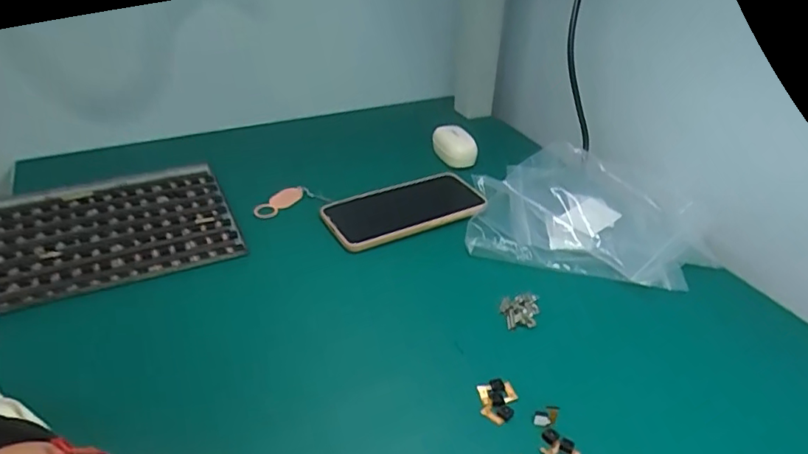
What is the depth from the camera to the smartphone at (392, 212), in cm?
57.7
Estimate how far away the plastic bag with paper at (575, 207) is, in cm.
56.2
